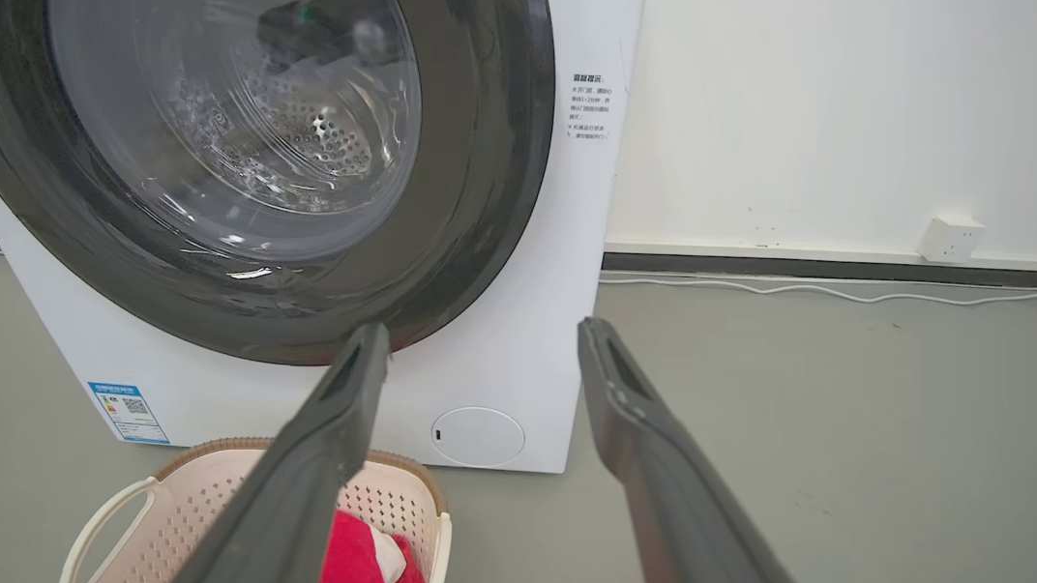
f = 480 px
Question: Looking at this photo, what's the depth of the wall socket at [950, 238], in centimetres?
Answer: 114.3 centimetres

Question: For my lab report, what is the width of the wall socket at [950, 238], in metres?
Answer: 0.127 metres

